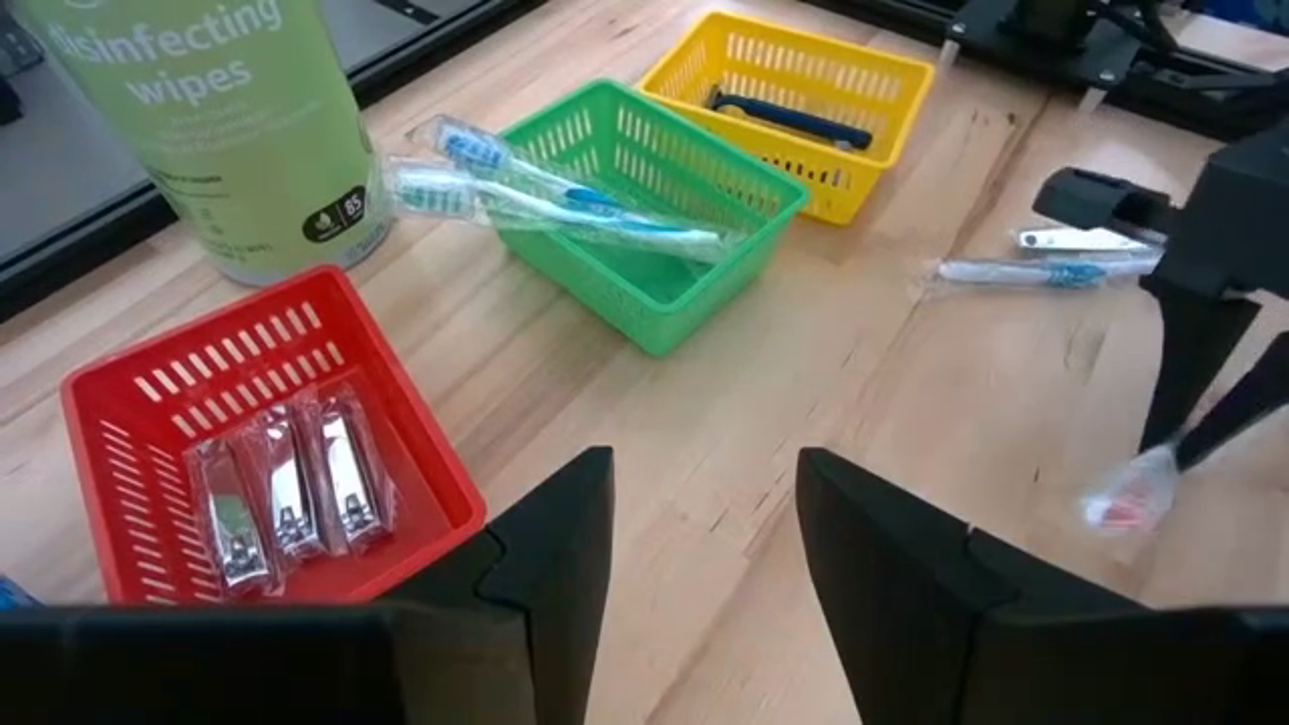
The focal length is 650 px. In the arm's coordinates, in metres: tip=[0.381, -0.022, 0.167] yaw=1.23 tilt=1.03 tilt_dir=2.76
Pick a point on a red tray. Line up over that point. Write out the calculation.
Red tray: at (176, 389)
Going straight down, the gripper lands at: (648, 707)
Error right in the image ~ -0.208 m
Error up in the image ~ 0.114 m
Image right, in the arm's axes = (cos(yaw), sin(yaw)) = (cos(1.23), sin(1.23)) = (0.334, 0.942)
Image up, in the arm's axes = (-sin(yaw), cos(yaw)) = (-0.942, 0.334)
Move = error right * image right + error up * image up = -0.208 * (0.334, 0.942) + 0.114 * (-0.942, 0.334) = (-0.177, -0.158) m
Goal = tip + move = (0.381, -0.022) + (-0.177, -0.158) = (0.204, -0.180) m
Length of the move = sqrt((-0.177)**2 + (-0.158)**2) = 0.237 m
Already lined up (within 0.02 m)? 0.237 >= 0.02, so no
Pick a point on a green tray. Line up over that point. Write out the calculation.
Green tray: at (607, 133)
Going straight down, the gripper lands at: (648, 707)
Error right in the image ~ -0.030 m
Error up in the image ~ 0.308 m
Image right, in the arm's axes = (cos(yaw), sin(yaw)) = (cos(1.23), sin(1.23)) = (0.334, 0.942)
Image up, in the arm's axes = (-sin(yaw), cos(yaw)) = (-0.942, 0.334)
Move = error right * image right + error up * image up = -0.030 * (0.334, 0.942) + 0.308 * (-0.942, 0.334) = (-0.300, 0.075) m
Goal = tip + move = (0.381, -0.022) + (-0.300, 0.075) = (0.081, 0.053) m
Length of the move = sqrt((-0.300)**2 + 0.075**2) = 0.309 m
Already lined up (within 0.02 m)? 0.309 >= 0.02, so no
